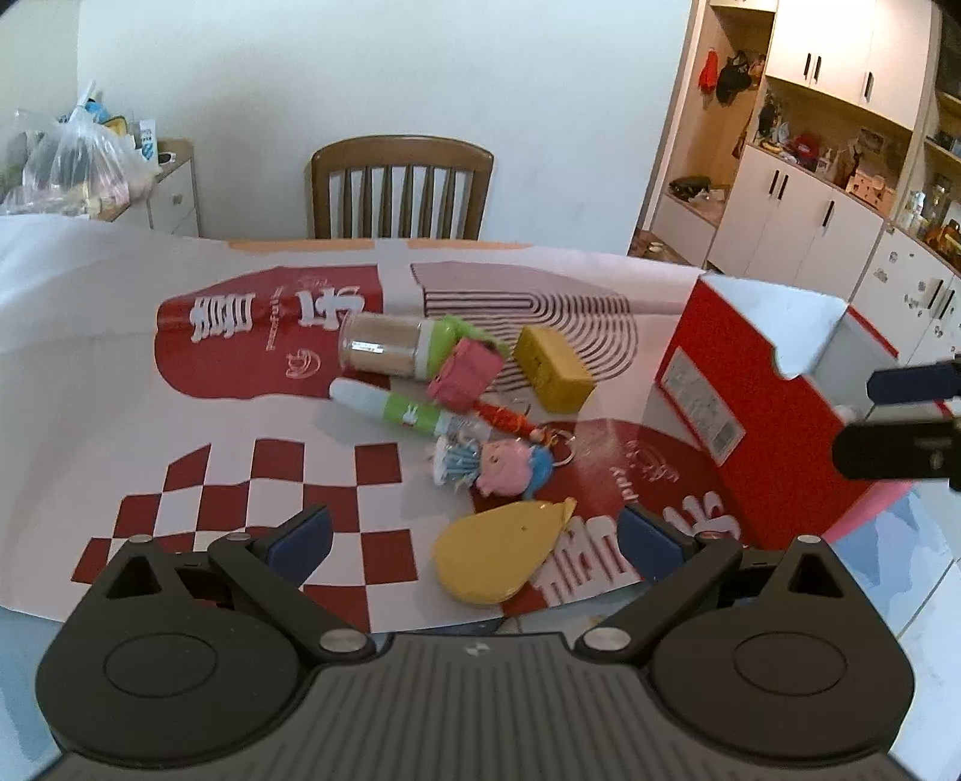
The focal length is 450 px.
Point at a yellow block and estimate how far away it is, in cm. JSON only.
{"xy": [555, 369], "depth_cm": 31.3}
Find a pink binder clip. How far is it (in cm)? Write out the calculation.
Position in the image: (462, 372)
Edges: (445, 361), (486, 390)
Size in the image = sqrt((486 - 445)^2 + (390 - 361)^2) = 50 px
Physical size ≈ 3.4 cm
Distance = focal length * physical size / size in the image = 450 * 3.4 / 50 = 30.6 cm
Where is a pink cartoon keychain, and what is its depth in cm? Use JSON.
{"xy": [510, 471], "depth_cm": 25.3}
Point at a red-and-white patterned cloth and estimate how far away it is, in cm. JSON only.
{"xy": [198, 372], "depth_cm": 30.5}
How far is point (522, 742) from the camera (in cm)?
4.1
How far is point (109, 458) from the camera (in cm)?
23.2
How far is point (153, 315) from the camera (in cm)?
33.3
